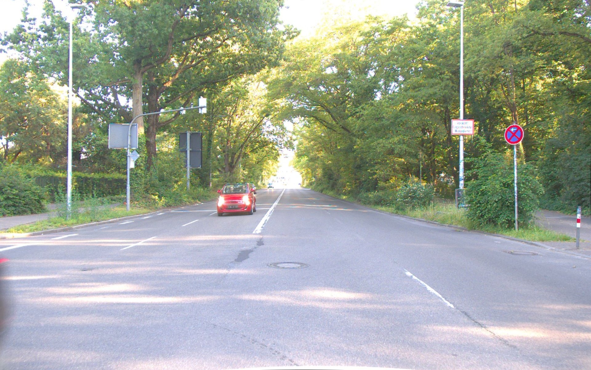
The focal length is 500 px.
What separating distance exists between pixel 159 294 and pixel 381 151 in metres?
27.4

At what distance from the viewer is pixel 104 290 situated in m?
7.18

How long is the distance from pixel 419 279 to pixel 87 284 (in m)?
5.20

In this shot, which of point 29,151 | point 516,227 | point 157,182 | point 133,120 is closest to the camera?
point 516,227

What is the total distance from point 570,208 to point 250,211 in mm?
15536

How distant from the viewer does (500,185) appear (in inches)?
630

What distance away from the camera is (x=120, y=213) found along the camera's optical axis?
24.6 metres

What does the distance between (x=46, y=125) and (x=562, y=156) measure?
46202 millimetres

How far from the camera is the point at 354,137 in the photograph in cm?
4022

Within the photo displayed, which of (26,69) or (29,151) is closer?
(26,69)

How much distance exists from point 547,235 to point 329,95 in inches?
1316

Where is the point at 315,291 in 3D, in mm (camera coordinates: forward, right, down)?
(7146, 213, 1496)

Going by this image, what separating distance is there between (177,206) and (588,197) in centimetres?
2385

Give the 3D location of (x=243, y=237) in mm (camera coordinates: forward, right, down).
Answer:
(13902, -1597, 1472)

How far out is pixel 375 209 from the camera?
30.5 meters

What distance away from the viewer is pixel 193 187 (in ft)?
153

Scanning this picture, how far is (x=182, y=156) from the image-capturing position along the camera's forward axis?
3830cm

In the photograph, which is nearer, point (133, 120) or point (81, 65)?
point (81, 65)

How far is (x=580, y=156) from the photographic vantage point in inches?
850

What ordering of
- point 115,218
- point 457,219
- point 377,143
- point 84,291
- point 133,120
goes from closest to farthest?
point 84,291, point 457,219, point 115,218, point 133,120, point 377,143

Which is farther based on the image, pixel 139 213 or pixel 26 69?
pixel 139 213

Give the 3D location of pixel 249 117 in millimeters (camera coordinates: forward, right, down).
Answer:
(70998, -7305, -8829)

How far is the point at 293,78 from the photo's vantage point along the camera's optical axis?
47.7 meters
